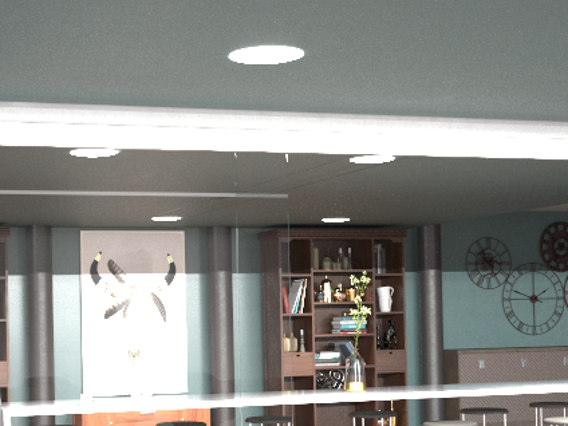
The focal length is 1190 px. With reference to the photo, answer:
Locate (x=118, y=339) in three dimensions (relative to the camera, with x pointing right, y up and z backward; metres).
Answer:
(-0.68, -0.52, -4.82)

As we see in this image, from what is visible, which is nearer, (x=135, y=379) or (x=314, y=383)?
(x=135, y=379)

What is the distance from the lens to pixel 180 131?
4.99 m

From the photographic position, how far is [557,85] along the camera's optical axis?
4731 mm

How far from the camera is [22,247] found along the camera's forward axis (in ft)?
15.4

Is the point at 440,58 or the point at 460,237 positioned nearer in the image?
the point at 440,58

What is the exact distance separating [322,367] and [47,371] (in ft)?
21.4

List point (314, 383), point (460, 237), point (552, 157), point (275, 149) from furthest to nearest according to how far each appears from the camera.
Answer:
point (460, 237) > point (314, 383) > point (552, 157) > point (275, 149)

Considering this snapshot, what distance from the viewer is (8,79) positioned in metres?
4.20

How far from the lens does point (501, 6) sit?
3498 mm

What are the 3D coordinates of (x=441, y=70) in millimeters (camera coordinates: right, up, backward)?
(553, 503, -4358)

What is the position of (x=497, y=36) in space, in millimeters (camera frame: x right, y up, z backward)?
(664, 549, -3879)

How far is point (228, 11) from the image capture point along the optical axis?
3.41 meters

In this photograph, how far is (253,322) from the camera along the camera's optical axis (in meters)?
5.07

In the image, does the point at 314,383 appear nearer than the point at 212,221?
No

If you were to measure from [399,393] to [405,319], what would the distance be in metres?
4.24

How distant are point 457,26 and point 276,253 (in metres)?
1.70

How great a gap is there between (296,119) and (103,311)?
1164 millimetres

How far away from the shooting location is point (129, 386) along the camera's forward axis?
4.82 m

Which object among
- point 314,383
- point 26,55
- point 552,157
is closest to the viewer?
point 26,55

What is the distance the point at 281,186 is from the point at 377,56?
121 cm

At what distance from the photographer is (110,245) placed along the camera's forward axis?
484 centimetres

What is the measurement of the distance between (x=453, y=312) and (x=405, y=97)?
7.62 metres
